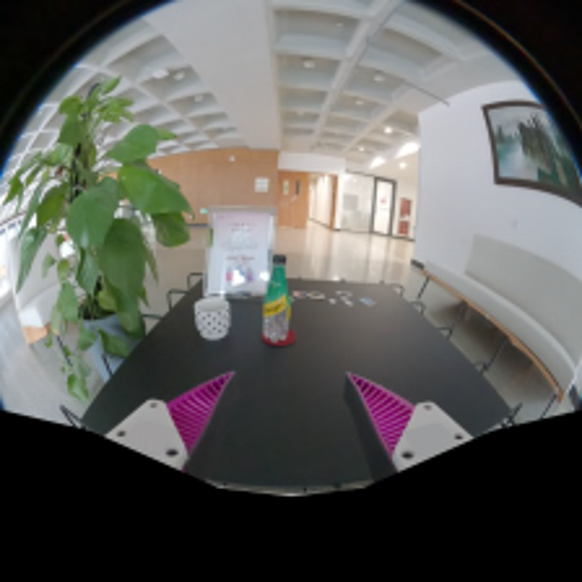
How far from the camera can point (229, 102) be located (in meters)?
2.985

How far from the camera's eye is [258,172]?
21.318ft

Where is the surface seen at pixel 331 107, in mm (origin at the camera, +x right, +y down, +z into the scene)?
(835, -3817, 3530)

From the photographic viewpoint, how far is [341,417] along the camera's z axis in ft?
1.101

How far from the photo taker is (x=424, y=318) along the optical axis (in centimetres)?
73.7

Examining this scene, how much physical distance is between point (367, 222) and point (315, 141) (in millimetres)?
3013

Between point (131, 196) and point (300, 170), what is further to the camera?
point (300, 170)

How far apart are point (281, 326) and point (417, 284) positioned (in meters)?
2.877

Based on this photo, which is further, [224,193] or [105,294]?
[224,193]

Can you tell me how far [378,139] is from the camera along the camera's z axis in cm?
468.8

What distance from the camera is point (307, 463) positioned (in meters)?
0.246

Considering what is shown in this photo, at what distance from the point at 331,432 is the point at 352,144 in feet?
22.687

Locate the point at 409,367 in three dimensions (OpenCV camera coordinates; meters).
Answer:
(0.281, 0.184, 0.467)

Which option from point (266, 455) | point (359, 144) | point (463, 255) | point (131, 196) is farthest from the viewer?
point (359, 144)

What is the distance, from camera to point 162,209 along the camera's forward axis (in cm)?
48.3

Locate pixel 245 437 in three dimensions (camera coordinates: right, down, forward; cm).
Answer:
(-6.9, 22.1, 28.4)

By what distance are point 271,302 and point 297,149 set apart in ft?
24.387

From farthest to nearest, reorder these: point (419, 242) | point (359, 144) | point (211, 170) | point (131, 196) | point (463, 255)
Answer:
point (211, 170), point (359, 144), point (419, 242), point (463, 255), point (131, 196)

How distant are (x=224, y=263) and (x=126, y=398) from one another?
0.567 metres

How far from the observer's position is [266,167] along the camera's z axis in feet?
21.219

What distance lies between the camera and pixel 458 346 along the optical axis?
124.4 cm

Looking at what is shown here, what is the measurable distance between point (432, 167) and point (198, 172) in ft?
21.824

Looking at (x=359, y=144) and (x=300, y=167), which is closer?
(x=359, y=144)
